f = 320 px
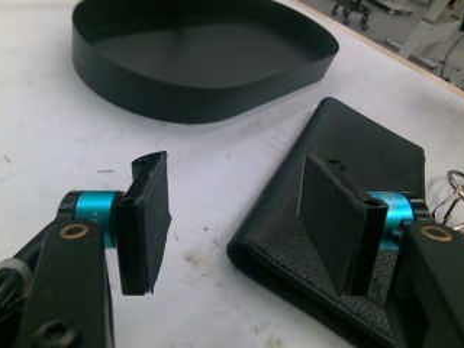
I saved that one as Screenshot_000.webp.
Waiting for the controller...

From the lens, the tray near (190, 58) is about 29.1 cm away.
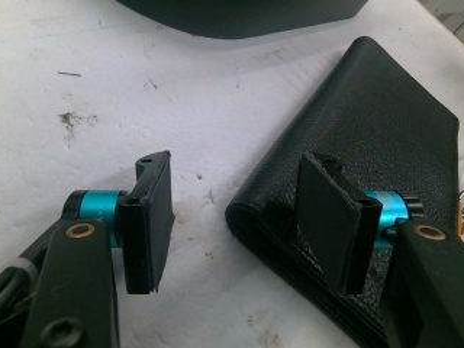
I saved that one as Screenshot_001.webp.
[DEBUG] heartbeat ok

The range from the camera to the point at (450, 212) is 17.1 cm.
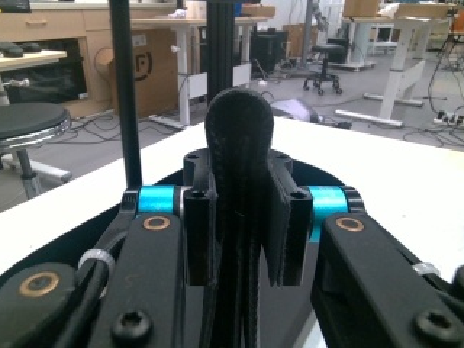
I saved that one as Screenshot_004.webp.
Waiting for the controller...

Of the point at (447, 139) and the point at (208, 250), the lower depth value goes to the point at (208, 250).
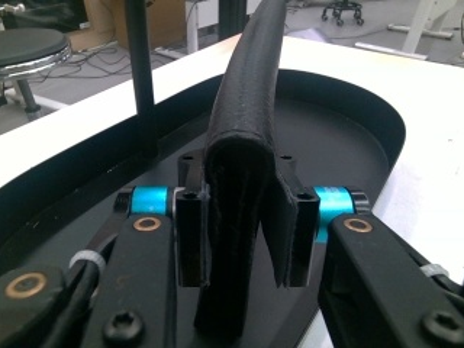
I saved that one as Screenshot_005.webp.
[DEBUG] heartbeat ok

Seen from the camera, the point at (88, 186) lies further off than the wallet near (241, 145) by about 11.2 cm.
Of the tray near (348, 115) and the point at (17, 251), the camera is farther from the tray near (348, 115).
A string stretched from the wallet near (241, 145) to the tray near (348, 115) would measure 21.5 cm.
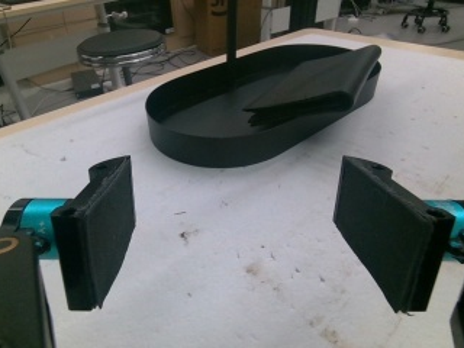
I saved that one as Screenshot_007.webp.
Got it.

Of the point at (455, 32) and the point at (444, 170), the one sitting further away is the point at (455, 32).
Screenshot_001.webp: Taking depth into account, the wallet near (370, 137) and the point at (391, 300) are 11.3 cm apart.
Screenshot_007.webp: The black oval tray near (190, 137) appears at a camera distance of 25.2 cm.
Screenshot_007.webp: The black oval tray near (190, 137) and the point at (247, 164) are 5.3 cm apart.
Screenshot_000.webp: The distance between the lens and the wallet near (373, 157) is 23.3 cm.
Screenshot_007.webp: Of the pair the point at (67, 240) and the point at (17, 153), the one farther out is the point at (17, 153).
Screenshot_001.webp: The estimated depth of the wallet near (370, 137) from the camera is 16.8 cm.
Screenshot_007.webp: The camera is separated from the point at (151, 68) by 236.3 cm.
